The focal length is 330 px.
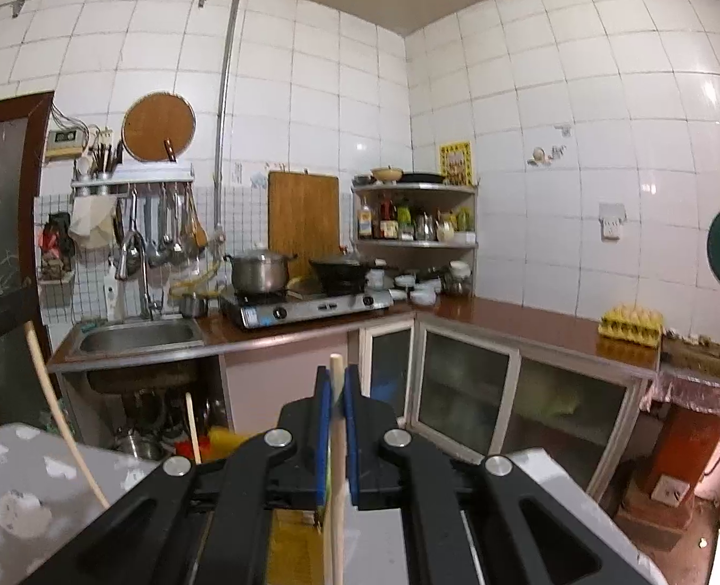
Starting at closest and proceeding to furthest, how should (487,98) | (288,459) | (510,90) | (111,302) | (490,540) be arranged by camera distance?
(490,540), (288,459), (111,302), (510,90), (487,98)

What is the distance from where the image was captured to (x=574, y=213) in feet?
4.470

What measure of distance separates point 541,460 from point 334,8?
256.6 centimetres

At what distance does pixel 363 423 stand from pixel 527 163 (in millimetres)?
1863

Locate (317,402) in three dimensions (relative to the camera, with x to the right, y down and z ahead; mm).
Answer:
(-13, 34, 97)

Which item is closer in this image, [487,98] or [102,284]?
[102,284]

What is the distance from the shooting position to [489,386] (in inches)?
49.73

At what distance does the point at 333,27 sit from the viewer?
1658mm

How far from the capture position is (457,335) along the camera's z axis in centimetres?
135.7

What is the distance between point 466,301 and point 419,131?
1241mm

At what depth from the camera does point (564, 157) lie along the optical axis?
4.416 ft

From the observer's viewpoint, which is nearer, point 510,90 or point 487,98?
point 510,90

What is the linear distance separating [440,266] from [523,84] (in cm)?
126.0

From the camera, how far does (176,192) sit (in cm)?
128.7

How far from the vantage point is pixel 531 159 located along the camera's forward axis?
150.6 cm

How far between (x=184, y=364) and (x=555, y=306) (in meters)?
1.731

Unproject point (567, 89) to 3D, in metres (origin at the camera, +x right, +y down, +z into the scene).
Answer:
(1.122, -1.050, 1.218)

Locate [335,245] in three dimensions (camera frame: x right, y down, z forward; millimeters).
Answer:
(-138, -268, 1876)

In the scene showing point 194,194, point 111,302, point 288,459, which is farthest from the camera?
point 194,194

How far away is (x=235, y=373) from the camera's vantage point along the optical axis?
1.077 meters

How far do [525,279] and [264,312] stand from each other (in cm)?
135.4

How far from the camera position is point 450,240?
1.814 metres

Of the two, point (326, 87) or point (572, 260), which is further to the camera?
point (326, 87)
